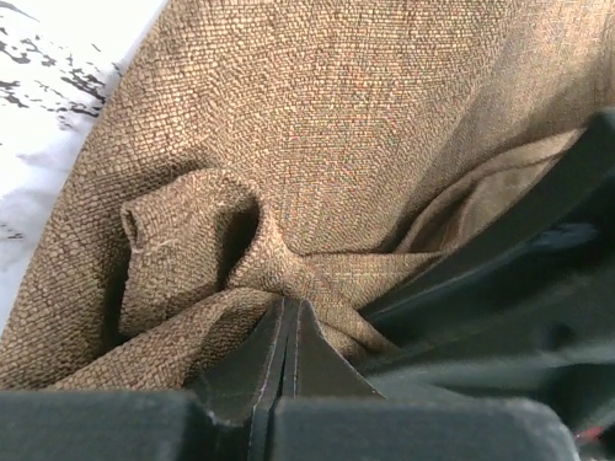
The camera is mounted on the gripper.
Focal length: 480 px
camera distance difference point 246,122 vs point 16,401: 3.2 inches
point 522,44 range from camera: 6.9 inches
point 333,373 range from camera: 3.4 inches
point 329,213 range from camera: 5.8 inches
